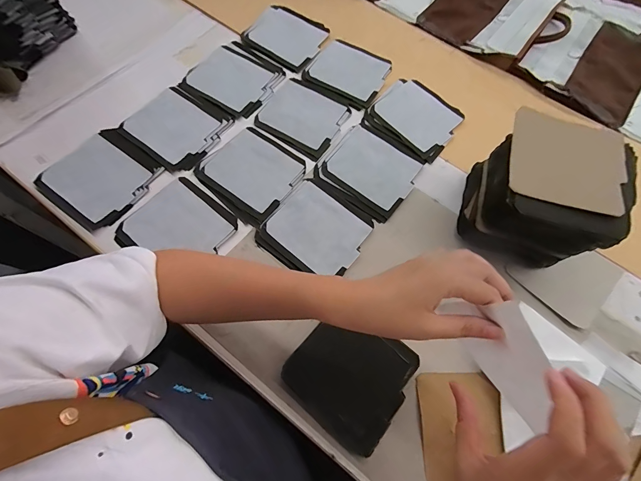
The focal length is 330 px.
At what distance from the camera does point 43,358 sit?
21.5 centimetres

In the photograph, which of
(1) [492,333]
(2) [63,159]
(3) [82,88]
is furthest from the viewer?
(3) [82,88]

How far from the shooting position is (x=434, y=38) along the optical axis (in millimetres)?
652

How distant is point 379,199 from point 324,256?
0.130 m

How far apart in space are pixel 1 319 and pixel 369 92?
57.6 cm

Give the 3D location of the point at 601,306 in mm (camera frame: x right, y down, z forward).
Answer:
(392, 93, 458)

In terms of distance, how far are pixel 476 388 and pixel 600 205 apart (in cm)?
25.4

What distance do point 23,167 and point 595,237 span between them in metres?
0.774

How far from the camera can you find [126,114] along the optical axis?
545 millimetres

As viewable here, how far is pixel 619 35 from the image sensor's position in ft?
2.116

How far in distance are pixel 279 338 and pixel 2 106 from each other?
1.914 feet

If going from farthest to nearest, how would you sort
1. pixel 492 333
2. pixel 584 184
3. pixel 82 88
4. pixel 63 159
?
pixel 82 88 → pixel 63 159 → pixel 584 184 → pixel 492 333

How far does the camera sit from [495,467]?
226mm

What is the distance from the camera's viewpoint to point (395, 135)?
56.2 cm

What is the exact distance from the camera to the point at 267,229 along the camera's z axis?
18.95 inches

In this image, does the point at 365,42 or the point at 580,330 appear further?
the point at 365,42

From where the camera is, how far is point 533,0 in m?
0.678

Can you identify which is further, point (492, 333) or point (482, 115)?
point (482, 115)

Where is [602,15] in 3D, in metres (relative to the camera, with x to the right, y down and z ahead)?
(0.568, -0.454, 0.662)

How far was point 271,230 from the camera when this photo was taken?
482mm

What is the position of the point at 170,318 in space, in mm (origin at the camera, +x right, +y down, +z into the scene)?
(-155, 80, 339)

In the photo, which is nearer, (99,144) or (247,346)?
(247,346)

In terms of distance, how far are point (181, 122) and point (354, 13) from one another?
0.420 metres
